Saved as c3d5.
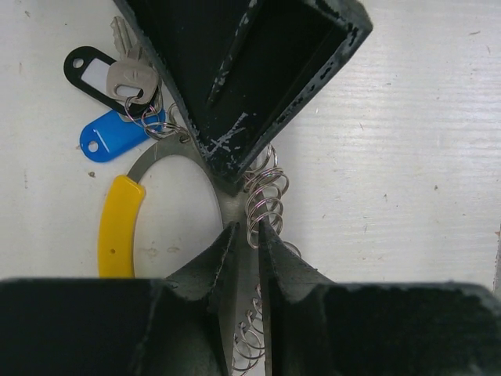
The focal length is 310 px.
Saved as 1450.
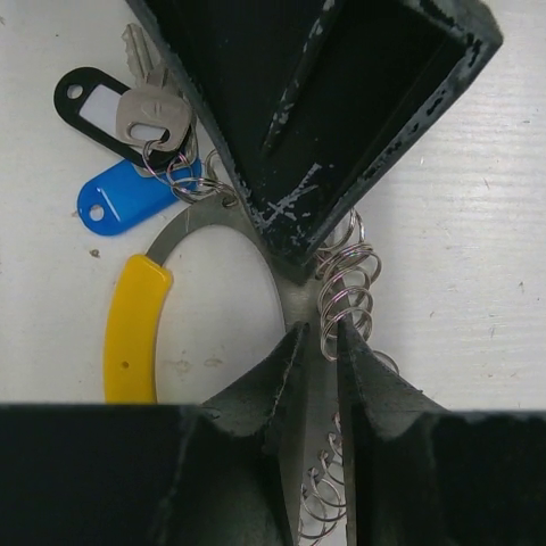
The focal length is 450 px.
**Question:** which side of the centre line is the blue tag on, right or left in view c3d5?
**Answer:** left

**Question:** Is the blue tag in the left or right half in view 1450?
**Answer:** left

